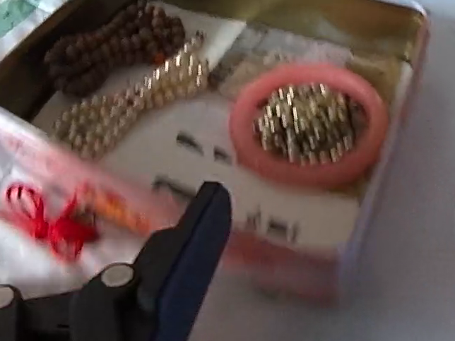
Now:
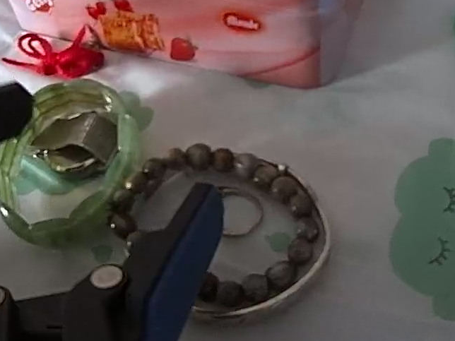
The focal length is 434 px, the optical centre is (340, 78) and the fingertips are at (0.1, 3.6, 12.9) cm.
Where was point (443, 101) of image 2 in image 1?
out of view
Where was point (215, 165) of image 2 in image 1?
out of view
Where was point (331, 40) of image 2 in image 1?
[350, 245]
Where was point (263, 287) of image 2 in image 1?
out of view
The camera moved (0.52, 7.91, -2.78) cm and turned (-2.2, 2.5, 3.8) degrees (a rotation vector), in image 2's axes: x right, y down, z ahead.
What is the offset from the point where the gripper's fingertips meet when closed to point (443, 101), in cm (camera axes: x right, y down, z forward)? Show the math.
Same point in image 1: out of view, so can't triangulate
Depth ~ 17.7 cm
Right of the camera = (x - centre x) * depth / focal length = (443 - 340) * 17.7 / 434 = 4.2 cm
Down from the camera = (y - centre y) * depth / focal length = (101 - 78) * 17.7 / 434 = 0.9 cm
Offset = (right, down, depth) - fingertips = (4.2, 0.9, 17.7) - (0.1, 3.6, 12.9) = (4.1, -2.7, 4.8) cm
Between the fingers? no
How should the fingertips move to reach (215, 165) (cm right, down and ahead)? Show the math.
Same point in image 1: out of view, so can't triangulate
Depth ~ 14.4 cm
Right of the camera ~ -4.4 cm
Down from the camera ~ 3.0 cm
Offset = (right, down, depth) - fingertips = (-4.4, 3.0, 14.4) - (0.1, 3.6, 12.9) = (-4.5, -0.6, 1.5) cm
Between the fingers? no
